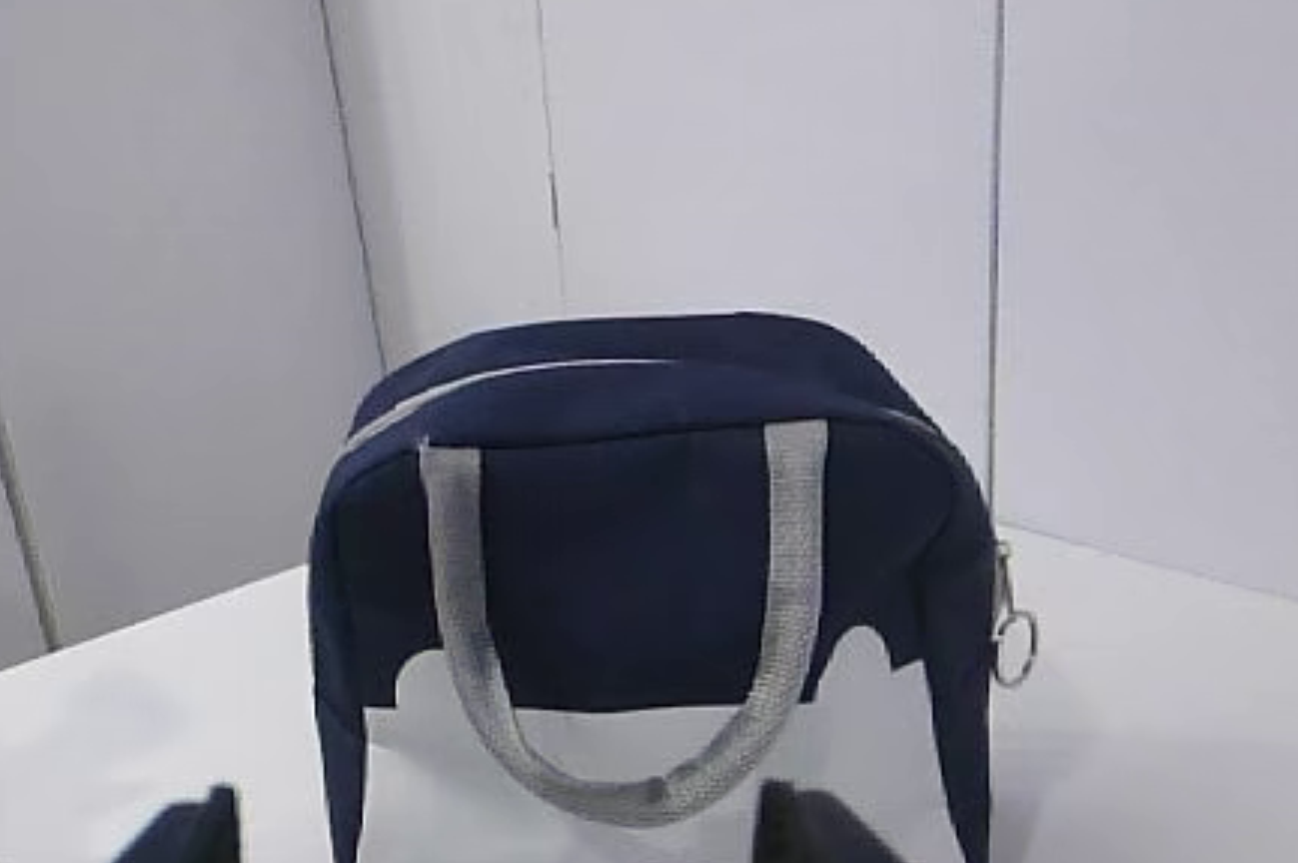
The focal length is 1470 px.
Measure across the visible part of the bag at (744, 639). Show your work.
Real size ≈ 23.8 cm
Edge pixels: (316, 664), (989, 626)
Size in the image = √((989 - 316)² + (664 - 626)²) = 674 px
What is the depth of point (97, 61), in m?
1.18
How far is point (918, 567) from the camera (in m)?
0.48
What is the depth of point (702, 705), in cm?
47.1
